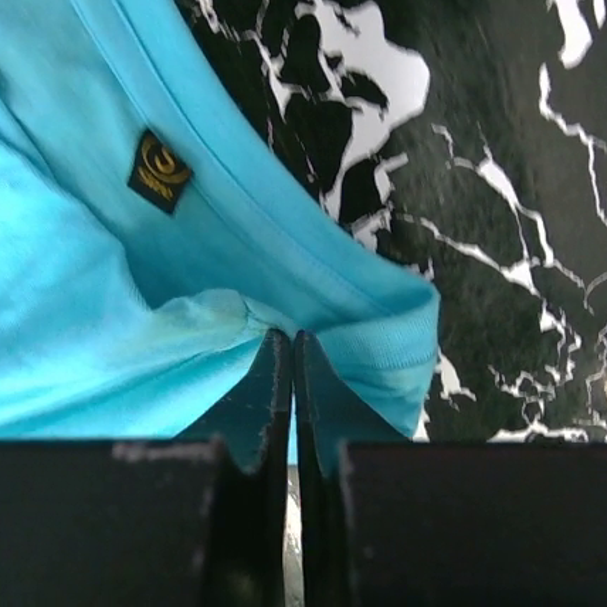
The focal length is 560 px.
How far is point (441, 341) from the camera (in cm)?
17.9
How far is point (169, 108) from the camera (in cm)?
14.2
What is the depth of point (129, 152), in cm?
14.7
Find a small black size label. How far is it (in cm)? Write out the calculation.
Position in the image: (159, 177)
Opposite edges: (135, 156), (183, 189)
Size in the image = √((183 − 135)² + (189 − 156)²) = 58 px
True size ≈ 1.5 cm
Depth = focal length × true size / size in the image = 560 × 1.5 / 58 = 14.5 cm
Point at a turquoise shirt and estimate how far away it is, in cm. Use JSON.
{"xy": [24, 298], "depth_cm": 15.8}
